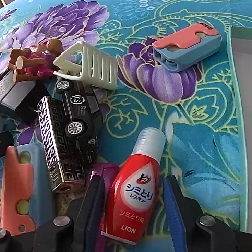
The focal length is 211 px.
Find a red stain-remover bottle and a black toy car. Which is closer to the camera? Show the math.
Red stain-remover bottle: pixel (132, 197), depth ~ 11.1 cm
Black toy car: pixel (81, 111), depth ~ 14.1 cm
Compare the depths: 11.1 < 14.1
Answer: red stain-remover bottle
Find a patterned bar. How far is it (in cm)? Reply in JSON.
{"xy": [60, 146], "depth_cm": 13.7}
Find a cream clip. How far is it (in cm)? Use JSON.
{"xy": [91, 67], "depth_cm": 15.1}
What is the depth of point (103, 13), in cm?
27.0
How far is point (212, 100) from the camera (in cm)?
16.3
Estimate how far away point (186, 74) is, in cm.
18.6
